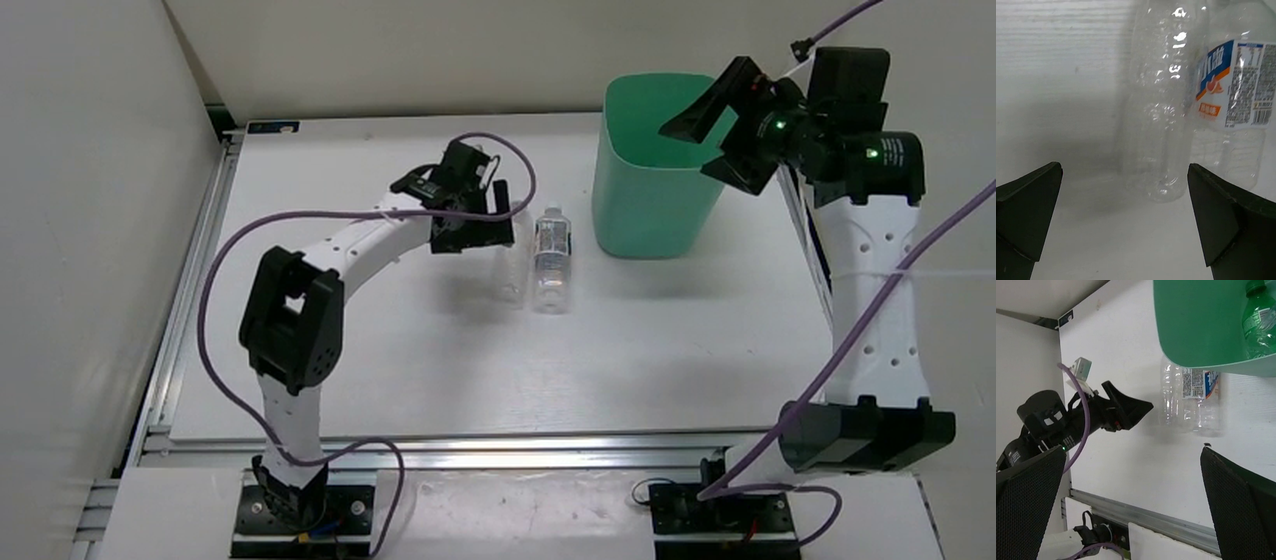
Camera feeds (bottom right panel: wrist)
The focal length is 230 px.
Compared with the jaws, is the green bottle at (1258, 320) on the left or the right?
Right, I think.

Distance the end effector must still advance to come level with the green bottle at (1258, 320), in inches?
Still 11.2 inches.

